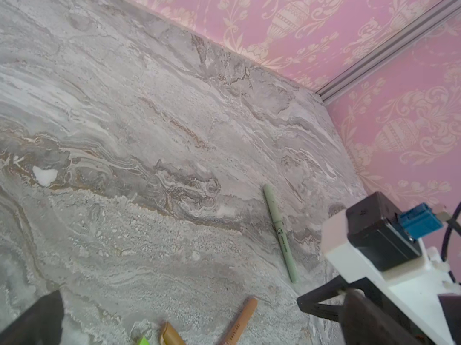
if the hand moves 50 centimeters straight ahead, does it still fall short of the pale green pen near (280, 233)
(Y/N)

N

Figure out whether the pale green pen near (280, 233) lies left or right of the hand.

Right

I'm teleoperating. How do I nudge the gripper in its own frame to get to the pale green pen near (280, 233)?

Right: 11.7 centimeters, down: 21.6 centimeters, forward: 26.2 centimeters

